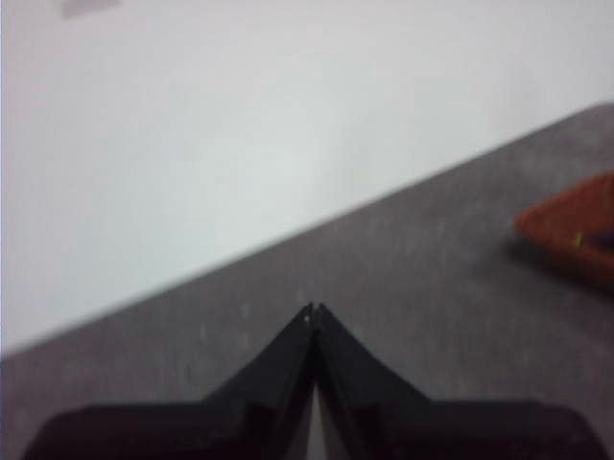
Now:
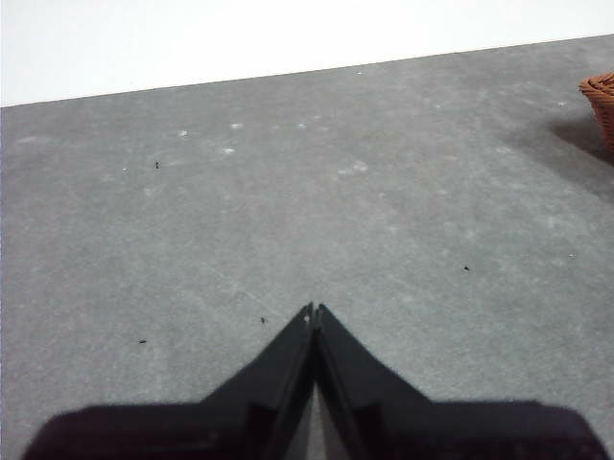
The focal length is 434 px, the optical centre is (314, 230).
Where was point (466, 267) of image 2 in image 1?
hidden
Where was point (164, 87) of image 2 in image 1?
[172, 285]
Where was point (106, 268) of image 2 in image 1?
out of view
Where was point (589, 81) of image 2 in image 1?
[520, 219]
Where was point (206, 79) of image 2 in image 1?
[206, 267]
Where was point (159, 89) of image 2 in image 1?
[168, 288]
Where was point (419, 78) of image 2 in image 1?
[383, 221]
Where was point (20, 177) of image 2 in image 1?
hidden
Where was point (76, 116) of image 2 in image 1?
[104, 338]
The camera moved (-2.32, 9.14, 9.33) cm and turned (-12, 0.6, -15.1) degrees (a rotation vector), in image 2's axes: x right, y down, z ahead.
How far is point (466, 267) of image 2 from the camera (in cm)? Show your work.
Match in image 1: hidden, so can't triangulate
Depth ~ 31.0 cm
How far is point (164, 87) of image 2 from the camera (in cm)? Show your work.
Match in image 1: (172, 285)
Lens distortion: small
Corrected for the turn = (172, 285) rotated by (12, -0.6, 15.1) degrees = (169, 155)
Shift in y = 155 - 87 = 68 px
Pixels from centre = 155 - 230 = -75 px
Depth = (focal length * move down - pixels from centre * move ahead) / shift = (434 * 9.14 - (-75) * 9.33) / 68 = (3966.76 - (-699.75)) / 68 = 4666.51 / 68 = 68.6 cm
